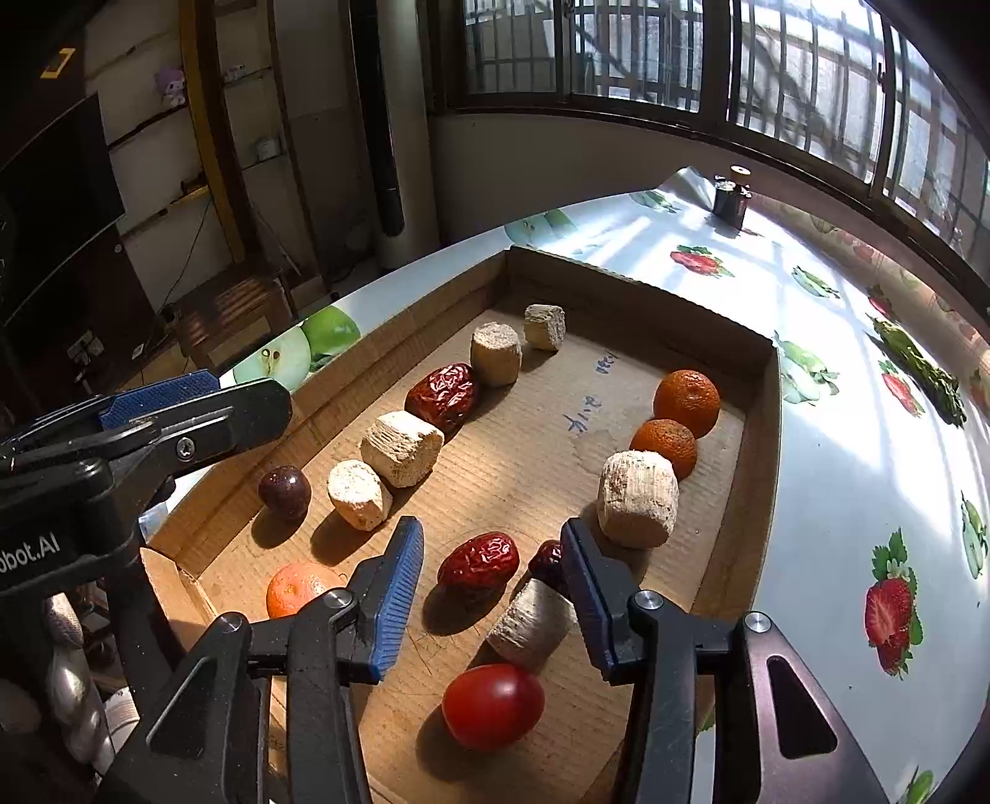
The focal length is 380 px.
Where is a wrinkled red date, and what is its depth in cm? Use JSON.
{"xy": [445, 394], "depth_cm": 17.7}
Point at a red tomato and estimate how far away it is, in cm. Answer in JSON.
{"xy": [493, 704], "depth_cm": 9.0}
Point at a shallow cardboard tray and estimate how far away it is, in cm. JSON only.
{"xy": [520, 470], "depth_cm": 17.3}
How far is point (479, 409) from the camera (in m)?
0.198
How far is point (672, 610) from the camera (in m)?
0.069
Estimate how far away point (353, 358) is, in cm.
19.1
